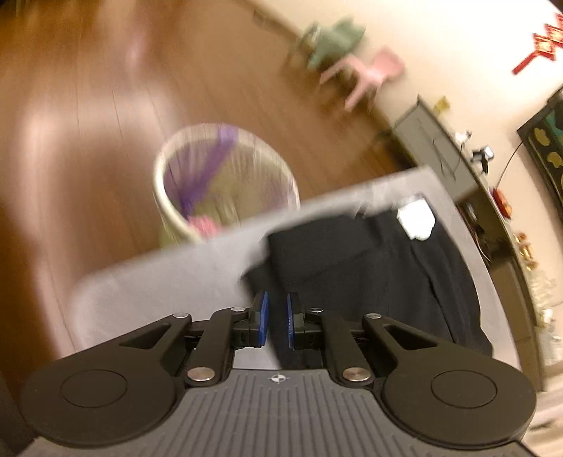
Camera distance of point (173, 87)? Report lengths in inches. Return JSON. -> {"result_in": 33.9}
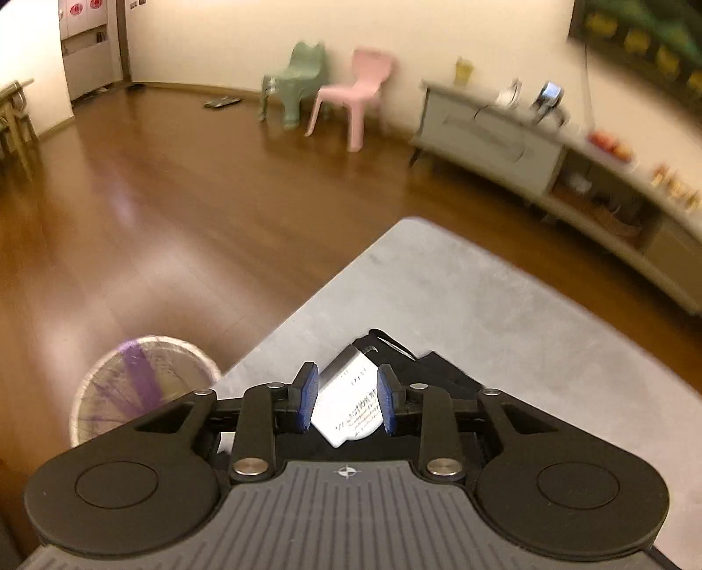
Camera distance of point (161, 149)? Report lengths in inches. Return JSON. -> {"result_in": 57.1}
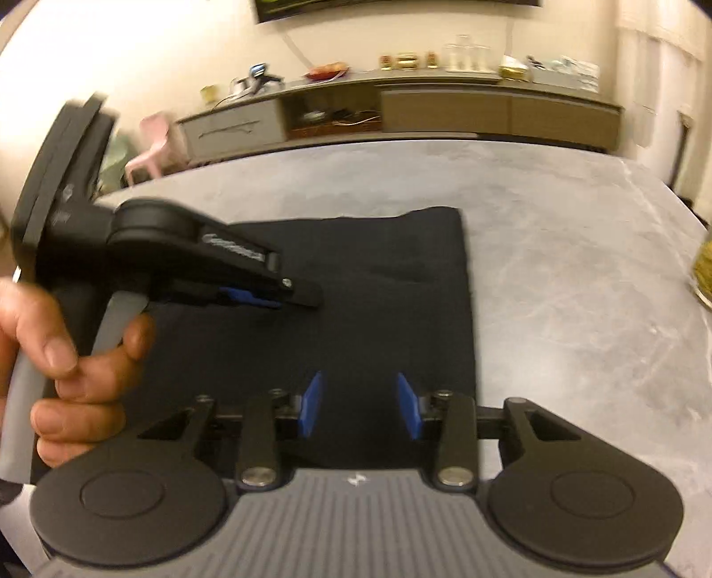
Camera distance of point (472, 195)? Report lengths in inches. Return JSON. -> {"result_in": 13.0}
